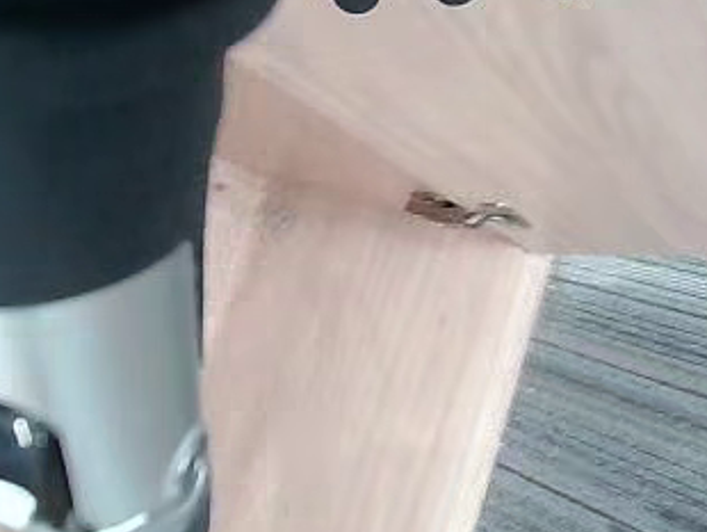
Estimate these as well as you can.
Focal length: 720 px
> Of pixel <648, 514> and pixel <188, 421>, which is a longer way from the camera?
pixel <648, 514>
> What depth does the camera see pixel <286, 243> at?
64.9 cm
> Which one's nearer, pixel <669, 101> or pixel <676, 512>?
pixel <669, 101>
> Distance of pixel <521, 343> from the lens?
69.3 cm
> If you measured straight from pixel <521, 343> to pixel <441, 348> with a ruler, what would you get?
8.9 cm
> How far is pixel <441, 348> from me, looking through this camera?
65.2 cm
